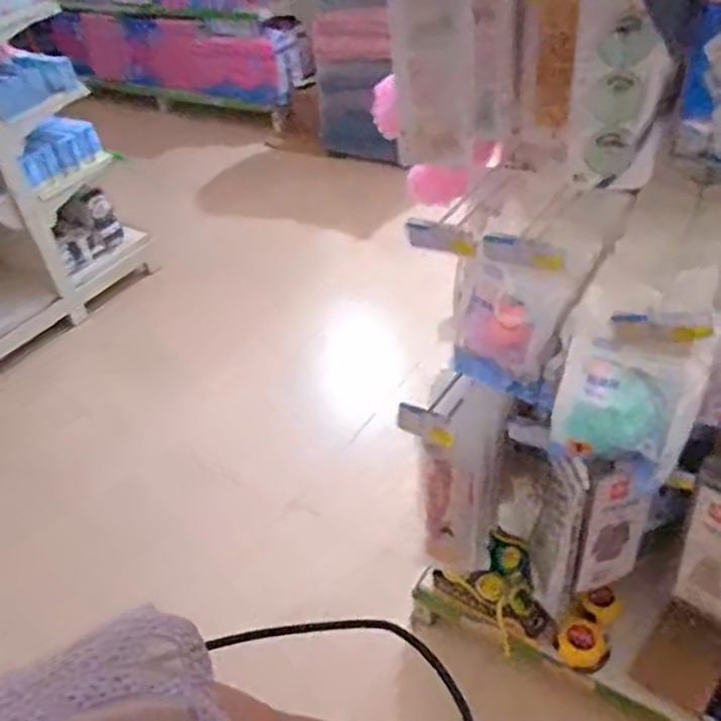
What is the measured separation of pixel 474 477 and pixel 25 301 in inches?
70.85

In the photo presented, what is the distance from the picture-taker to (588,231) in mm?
899

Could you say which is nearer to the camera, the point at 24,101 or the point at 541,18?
the point at 541,18

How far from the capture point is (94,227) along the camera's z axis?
2404mm

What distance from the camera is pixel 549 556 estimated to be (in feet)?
3.71

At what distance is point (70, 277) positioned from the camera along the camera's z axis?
2.27m

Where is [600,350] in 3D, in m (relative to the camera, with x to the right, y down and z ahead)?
(0.266, -0.011, 0.755)

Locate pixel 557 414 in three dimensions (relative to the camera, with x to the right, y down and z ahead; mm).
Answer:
(225, 61, 775)

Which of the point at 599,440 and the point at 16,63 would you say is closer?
the point at 599,440

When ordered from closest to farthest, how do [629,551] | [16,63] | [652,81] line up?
[652,81]
[629,551]
[16,63]

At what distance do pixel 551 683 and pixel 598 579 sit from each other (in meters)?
0.26

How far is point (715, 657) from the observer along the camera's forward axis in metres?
1.12

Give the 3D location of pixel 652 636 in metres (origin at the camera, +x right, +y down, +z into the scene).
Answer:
(0.513, 0.484, 1.196)

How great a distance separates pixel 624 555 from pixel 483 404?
335 mm

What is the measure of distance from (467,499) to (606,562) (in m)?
0.24

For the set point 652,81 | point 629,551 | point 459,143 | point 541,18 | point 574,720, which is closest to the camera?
point 652,81

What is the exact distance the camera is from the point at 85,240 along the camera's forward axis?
7.816 feet

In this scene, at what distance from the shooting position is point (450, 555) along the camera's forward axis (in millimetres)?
1227

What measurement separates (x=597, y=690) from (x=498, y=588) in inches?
9.51

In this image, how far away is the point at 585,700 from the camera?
121.6cm

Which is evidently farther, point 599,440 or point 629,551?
point 629,551

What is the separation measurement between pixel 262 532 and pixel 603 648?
1.55 m

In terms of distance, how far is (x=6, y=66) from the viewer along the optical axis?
191.4cm
